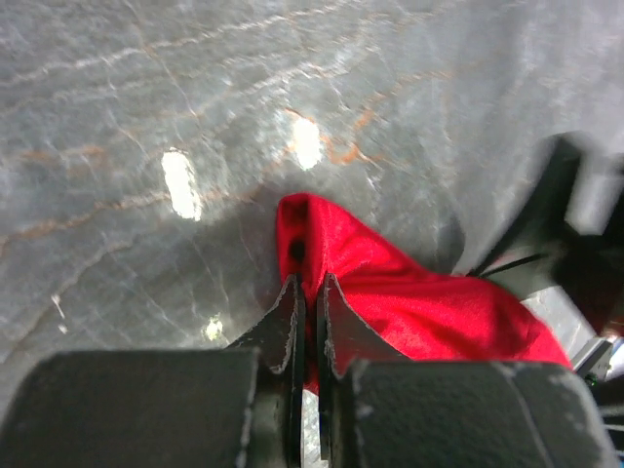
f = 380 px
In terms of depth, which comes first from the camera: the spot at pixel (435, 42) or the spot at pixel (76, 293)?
the spot at pixel (76, 293)

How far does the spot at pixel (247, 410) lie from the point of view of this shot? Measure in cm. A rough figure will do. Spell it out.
four centimetres

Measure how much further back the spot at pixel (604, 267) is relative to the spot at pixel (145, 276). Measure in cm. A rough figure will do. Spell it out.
seven centimetres

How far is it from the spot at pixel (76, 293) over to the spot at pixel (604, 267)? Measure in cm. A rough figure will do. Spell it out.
twenty-three centimetres

